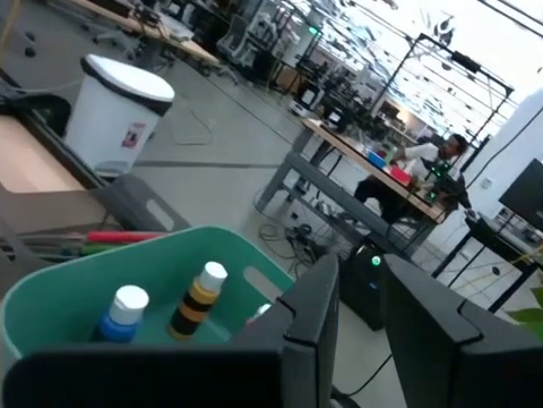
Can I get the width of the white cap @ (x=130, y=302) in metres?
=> 0.025 m
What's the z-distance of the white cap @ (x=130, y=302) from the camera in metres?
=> 0.310 m
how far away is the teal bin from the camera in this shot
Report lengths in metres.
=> 0.280 m
